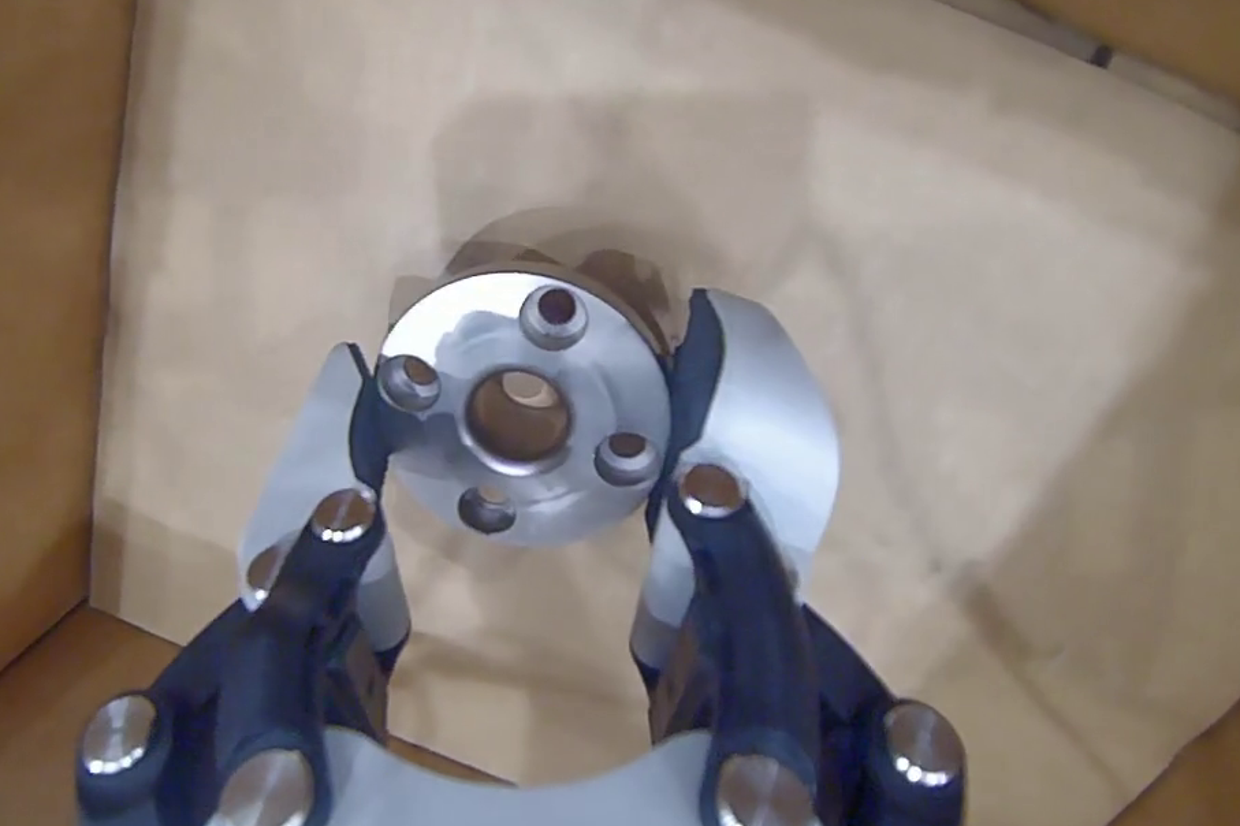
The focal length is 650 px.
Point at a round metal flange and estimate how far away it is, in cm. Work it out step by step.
Pixel: (505, 365)
Opposite edges: (390, 427), (666, 387)
Apparent span = √((666 - 390)² + (427 - 387)²) = 279 px
Actual span ≈ 4.7 cm
Distance = focal length × actual span / apparent span = 650 × 4.7 / 279 = 10.9 cm
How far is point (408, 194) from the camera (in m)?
0.14
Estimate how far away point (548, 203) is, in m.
0.13
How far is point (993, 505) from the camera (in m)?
0.13
